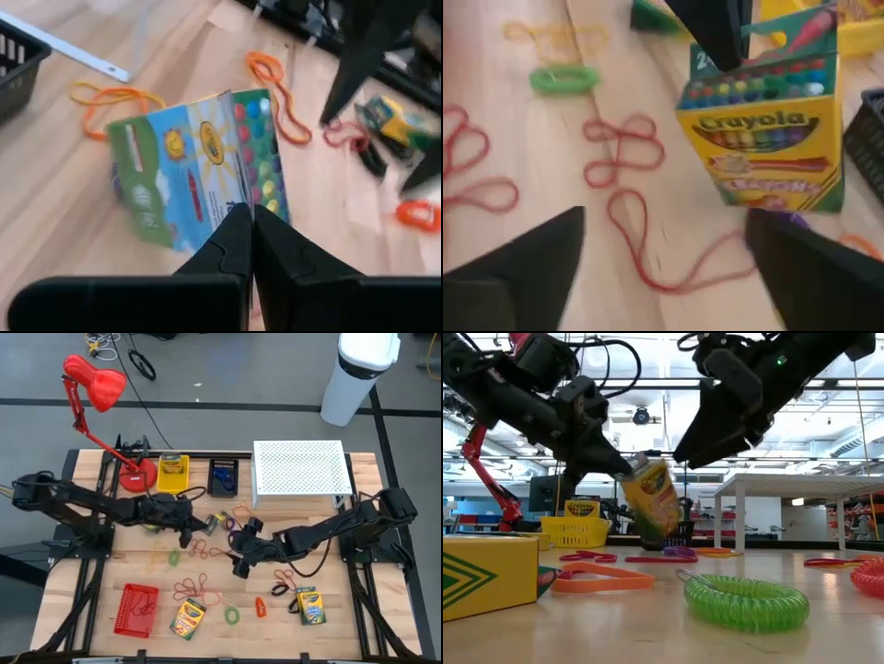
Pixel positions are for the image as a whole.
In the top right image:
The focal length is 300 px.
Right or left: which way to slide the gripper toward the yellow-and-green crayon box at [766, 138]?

right

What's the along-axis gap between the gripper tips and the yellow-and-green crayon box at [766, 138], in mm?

48 mm

